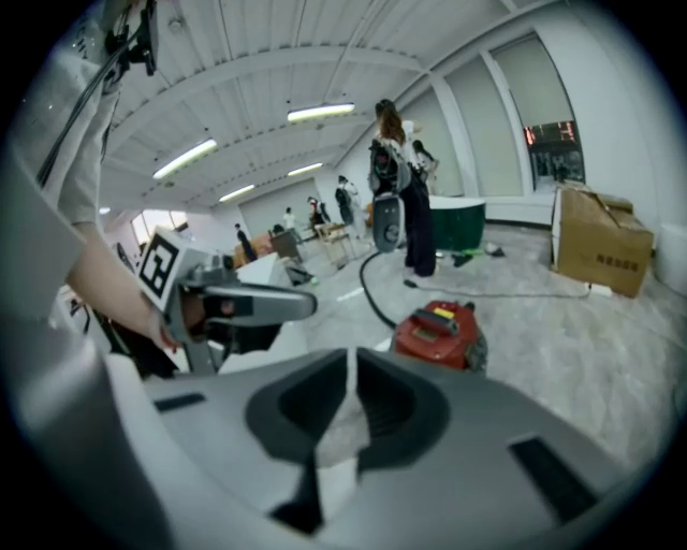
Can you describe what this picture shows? A fisheye view over a grey gripper shows a large, bright room with several people standing around, a red machine with a dark hose on the floor, and a cardboard box near the windows.
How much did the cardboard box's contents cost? The photo can't tell us what the box's contents cost.
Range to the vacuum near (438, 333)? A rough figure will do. ~0.4 m
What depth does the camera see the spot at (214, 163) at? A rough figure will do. ~2.7 m
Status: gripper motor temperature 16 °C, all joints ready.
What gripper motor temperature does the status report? The status reports a gripper motor temperature of 16 °C.
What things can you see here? I can see a grey gripper, a black-and-white square marker, a red machine with a hose, a cardboard box, a dark green container, people, windows and ceiling lights.
